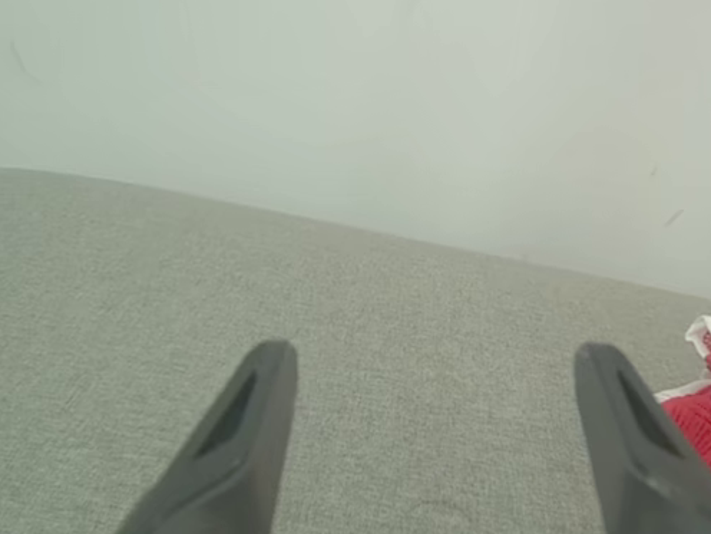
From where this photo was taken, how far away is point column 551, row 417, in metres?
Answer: 0.294 m
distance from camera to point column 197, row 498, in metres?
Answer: 0.076 m
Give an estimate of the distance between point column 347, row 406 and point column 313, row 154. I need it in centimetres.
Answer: 38.9 cm
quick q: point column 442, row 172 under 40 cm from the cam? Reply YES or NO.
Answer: NO
